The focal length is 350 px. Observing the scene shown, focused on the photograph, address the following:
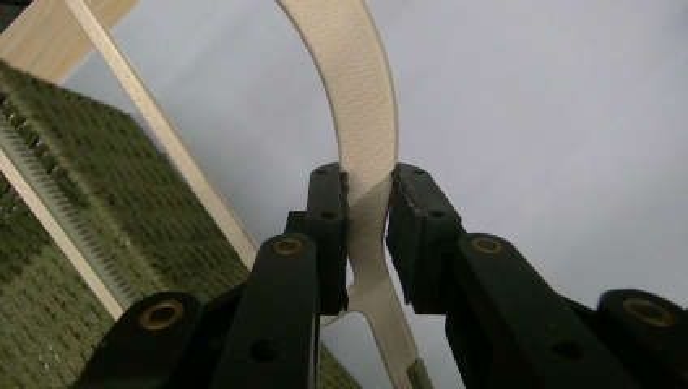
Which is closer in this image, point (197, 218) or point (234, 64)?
point (197, 218)

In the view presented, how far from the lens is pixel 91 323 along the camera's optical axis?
29.6 cm

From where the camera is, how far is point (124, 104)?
30.4 cm

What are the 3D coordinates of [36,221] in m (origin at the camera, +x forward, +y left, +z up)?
(0.305, 0.268, -0.023)

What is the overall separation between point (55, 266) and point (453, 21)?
0.394 meters

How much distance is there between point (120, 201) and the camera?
0.196 m

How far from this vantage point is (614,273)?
10.50 inches

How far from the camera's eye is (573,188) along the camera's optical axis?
0.272 m

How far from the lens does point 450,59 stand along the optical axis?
0.934 feet

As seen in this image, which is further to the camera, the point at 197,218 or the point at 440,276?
the point at 197,218

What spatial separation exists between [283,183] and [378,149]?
0.685 ft

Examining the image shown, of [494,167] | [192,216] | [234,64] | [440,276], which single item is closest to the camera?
[440,276]

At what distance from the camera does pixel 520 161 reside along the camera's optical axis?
0.907 ft

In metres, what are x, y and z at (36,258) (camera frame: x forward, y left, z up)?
(0.302, 0.266, -0.055)

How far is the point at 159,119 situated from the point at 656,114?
0.343 m

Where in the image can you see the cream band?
(362, 98)

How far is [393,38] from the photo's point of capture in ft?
0.949

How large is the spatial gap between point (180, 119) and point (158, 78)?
4.2cm
